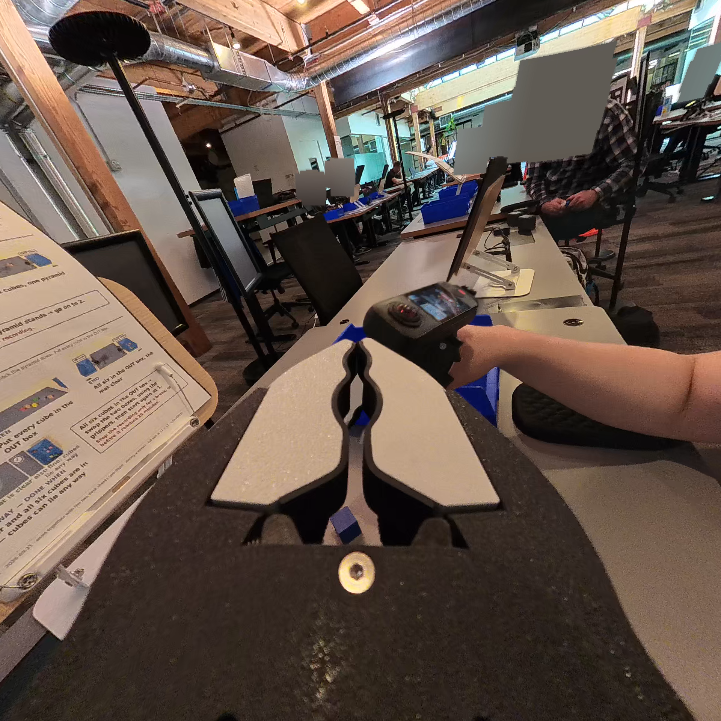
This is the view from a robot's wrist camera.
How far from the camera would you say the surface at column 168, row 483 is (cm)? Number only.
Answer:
6.7
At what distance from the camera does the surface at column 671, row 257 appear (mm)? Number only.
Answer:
2250
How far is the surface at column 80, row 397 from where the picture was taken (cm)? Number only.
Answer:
33.2
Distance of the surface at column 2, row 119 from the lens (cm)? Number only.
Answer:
292.2
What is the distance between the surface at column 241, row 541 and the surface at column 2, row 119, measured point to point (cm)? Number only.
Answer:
505.6
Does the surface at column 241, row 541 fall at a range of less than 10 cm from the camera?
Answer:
yes
